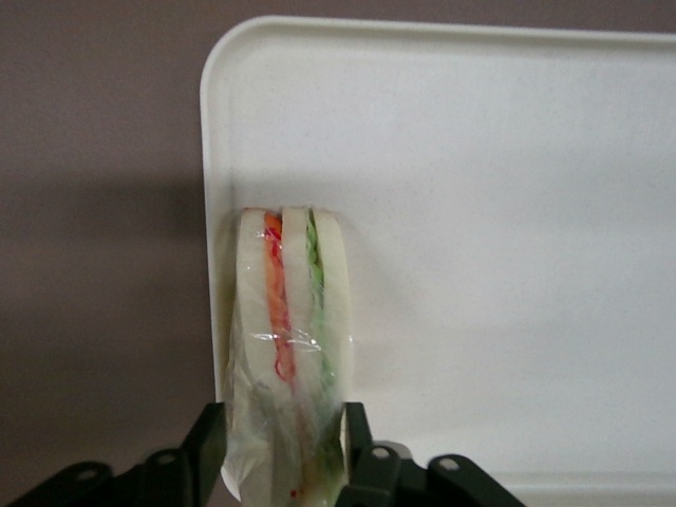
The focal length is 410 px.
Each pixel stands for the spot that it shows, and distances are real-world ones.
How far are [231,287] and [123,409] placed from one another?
0.102 metres

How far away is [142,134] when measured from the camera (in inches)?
7.86

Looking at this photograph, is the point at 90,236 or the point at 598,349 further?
the point at 598,349

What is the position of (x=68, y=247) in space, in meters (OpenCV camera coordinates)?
(-0.142, -0.006, 0.212)

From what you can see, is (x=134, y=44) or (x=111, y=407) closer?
(x=134, y=44)

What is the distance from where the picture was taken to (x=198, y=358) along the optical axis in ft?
0.753

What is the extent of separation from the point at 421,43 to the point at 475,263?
0.114m

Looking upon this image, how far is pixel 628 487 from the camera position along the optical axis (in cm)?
26.1

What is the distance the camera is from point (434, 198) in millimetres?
211

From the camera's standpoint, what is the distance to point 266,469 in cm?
14.4

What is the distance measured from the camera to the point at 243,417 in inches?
5.85

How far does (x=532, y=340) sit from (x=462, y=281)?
2.23 inches

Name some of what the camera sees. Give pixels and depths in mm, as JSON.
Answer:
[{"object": "tray", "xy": [507, 160], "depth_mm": 208}]

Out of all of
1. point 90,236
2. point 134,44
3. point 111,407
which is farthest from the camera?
point 111,407

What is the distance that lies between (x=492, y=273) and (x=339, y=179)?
9.7cm

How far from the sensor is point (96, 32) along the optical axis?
188 mm

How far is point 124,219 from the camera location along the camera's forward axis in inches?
8.24

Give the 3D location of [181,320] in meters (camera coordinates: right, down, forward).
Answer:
(-0.087, 0.034, 0.224)
